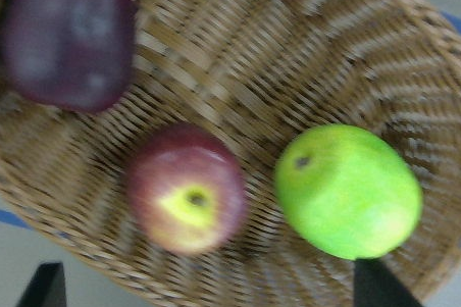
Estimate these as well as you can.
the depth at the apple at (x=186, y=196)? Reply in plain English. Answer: Around 28.1 centimetres.
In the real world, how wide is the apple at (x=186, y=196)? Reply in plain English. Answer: I'd say 7.8 centimetres.
